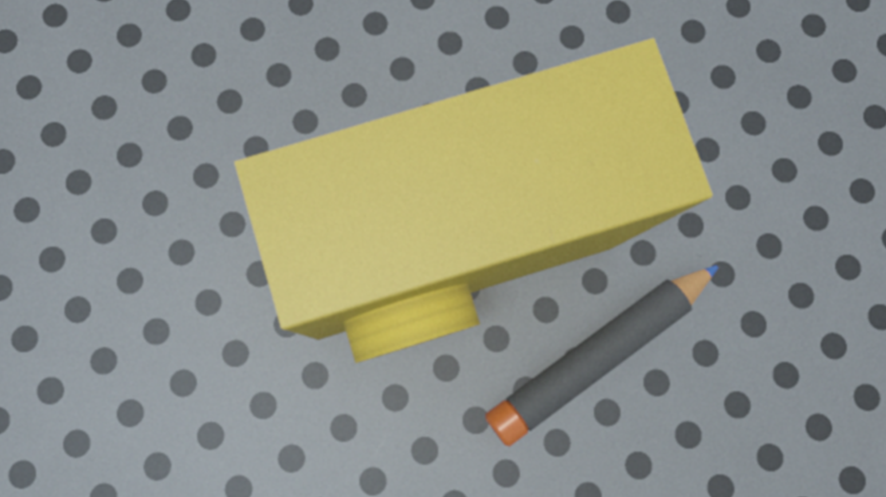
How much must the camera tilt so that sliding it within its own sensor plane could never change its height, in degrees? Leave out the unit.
8
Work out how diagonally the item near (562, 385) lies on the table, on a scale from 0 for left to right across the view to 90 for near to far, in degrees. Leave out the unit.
36
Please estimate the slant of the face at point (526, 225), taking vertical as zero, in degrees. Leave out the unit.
90
